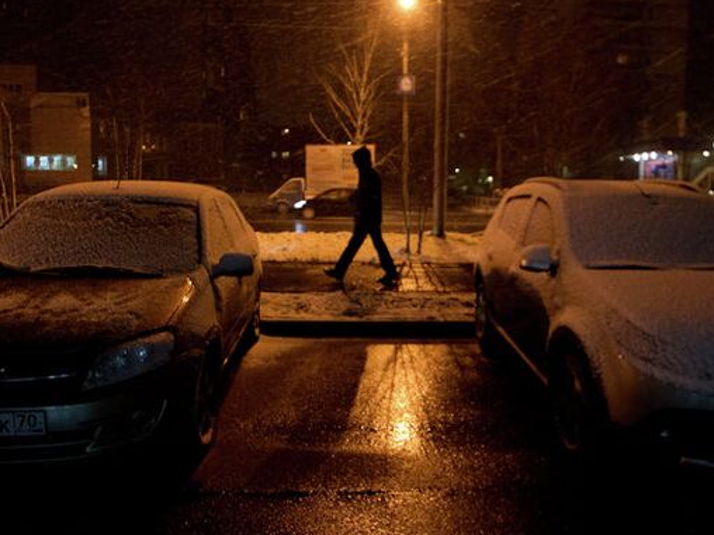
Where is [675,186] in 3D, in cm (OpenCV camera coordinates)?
(261, -67, 543)

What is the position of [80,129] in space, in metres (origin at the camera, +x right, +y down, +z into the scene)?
(-17.57, -8.80, 44.80)

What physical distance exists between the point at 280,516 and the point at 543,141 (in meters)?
44.3

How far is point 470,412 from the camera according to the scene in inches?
197

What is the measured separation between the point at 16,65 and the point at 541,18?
132 ft

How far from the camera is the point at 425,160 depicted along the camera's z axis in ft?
158

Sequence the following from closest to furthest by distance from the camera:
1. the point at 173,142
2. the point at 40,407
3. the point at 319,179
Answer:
1. the point at 40,407
2. the point at 319,179
3. the point at 173,142

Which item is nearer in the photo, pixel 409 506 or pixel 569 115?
pixel 409 506

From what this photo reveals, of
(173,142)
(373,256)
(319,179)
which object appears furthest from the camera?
(173,142)

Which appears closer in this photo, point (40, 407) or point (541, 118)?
point (40, 407)

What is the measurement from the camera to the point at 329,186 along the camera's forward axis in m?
17.0

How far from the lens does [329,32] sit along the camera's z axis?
24.8 meters

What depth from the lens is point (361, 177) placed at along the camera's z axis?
973 cm

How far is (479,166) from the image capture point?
5332cm

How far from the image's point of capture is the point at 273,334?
291 inches

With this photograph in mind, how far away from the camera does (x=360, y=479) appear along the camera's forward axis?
3.92 m

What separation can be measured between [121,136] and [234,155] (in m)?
12.8

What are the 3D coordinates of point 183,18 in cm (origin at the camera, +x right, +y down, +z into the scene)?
(-1306, -1881, 5245)

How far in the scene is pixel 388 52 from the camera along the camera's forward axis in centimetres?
1972

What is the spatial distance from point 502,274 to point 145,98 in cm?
4516

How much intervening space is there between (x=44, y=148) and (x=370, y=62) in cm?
3465

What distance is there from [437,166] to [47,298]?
35.3 ft

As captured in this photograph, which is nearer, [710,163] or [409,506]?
[409,506]
